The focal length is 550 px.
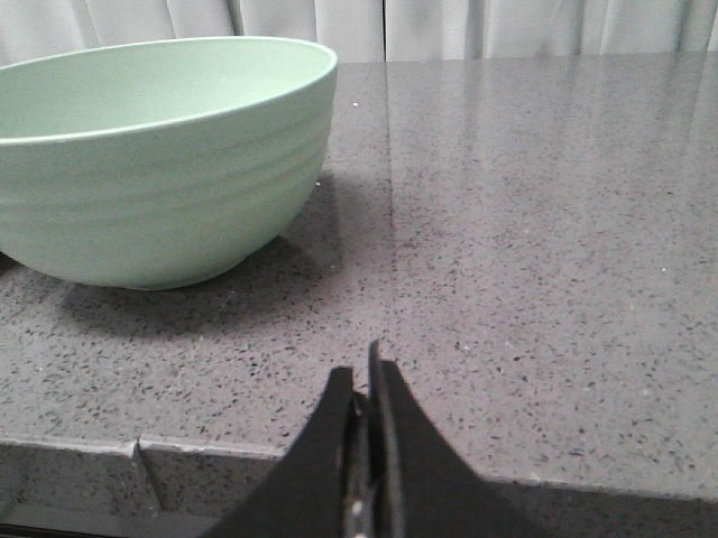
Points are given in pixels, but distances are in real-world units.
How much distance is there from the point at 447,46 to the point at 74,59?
1.648ft

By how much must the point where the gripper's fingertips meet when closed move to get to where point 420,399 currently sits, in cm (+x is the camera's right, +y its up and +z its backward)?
(2.1, -2.2, -9.0)

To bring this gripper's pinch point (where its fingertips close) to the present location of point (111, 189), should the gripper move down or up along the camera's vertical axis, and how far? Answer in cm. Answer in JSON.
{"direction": "up", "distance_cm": 5.6}

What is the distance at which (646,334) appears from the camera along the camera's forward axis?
0.230 m

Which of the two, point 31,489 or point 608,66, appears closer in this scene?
point 31,489

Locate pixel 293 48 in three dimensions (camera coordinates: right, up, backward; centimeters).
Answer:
(-3.6, 12.1, -32.3)

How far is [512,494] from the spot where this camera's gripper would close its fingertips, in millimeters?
87

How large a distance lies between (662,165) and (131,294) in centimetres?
34.7

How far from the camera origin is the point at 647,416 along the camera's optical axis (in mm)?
192

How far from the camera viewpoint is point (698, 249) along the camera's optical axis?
284mm

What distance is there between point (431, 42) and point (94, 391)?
2.073 feet

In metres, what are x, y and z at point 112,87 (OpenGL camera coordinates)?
(-0.153, 0.106, -0.351)

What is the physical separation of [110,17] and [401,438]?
84.8cm

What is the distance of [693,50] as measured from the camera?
2.207 feet

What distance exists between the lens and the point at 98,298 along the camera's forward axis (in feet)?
0.917

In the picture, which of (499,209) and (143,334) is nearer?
(143,334)

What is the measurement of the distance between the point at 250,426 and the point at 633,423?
13.3 cm

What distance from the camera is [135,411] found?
8.30 inches

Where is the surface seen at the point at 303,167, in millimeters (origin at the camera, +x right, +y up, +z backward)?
(-24, 40, -252)

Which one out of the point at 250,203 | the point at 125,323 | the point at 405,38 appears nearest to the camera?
the point at 250,203

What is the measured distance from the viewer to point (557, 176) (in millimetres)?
375

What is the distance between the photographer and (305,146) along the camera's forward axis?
245 mm

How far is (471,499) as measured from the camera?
6.8cm

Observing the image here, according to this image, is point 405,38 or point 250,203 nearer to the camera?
point 250,203

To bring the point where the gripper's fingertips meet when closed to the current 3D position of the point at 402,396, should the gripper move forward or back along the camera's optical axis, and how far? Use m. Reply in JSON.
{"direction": "back", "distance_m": 0.020}

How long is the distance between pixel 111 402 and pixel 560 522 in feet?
0.547

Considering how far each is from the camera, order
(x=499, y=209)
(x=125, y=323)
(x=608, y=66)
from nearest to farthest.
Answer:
(x=125, y=323)
(x=499, y=209)
(x=608, y=66)
